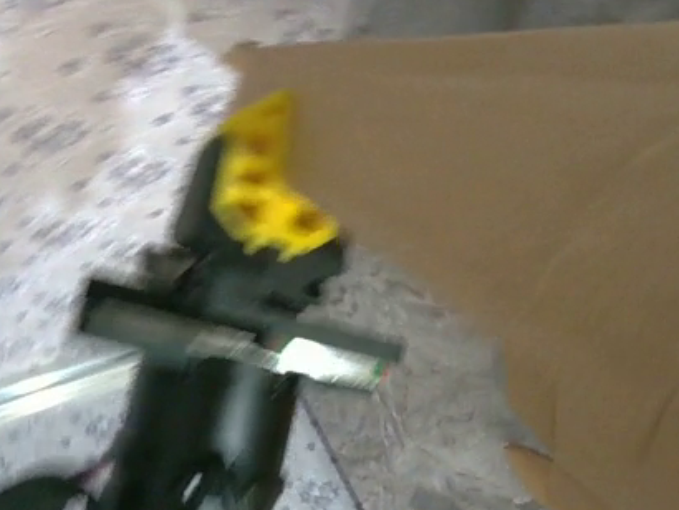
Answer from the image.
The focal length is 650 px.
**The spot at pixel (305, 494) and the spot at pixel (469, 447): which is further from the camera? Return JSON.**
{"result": "spot at pixel (305, 494)"}

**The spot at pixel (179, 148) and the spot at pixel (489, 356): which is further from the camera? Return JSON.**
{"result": "spot at pixel (179, 148)"}

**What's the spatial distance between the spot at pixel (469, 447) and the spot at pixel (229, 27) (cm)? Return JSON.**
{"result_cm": 37.0}

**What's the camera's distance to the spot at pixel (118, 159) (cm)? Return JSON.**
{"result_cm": 51.9}

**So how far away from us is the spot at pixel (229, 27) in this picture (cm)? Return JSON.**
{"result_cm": 46.6}

